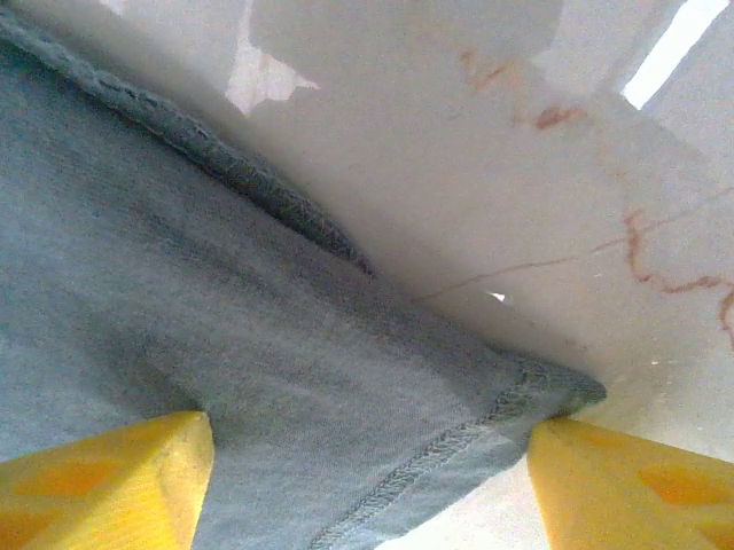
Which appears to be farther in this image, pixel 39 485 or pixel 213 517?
pixel 213 517

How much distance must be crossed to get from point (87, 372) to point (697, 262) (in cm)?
10.7

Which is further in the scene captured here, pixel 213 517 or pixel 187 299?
pixel 213 517

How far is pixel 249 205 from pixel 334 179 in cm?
1.4

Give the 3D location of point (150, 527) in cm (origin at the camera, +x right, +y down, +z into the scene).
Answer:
(-3.4, 4.0, 7.1)

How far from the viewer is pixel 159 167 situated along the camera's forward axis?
0.07m

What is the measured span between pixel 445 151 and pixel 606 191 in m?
0.02

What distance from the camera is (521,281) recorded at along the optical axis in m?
0.07

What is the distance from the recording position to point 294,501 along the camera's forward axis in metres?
0.11

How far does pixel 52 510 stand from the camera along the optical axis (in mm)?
59

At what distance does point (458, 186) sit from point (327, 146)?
0.063ft

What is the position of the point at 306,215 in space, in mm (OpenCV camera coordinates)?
(-9, -9, 68)

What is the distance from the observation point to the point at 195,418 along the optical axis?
8.7cm

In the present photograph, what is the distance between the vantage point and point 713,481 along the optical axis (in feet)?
0.22

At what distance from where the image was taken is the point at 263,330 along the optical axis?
7.8 centimetres

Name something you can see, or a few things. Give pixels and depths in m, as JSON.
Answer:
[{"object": "shirt", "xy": [229, 344], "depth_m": 0.081}]

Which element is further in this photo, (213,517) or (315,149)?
(213,517)

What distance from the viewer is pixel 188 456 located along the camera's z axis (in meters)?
0.08
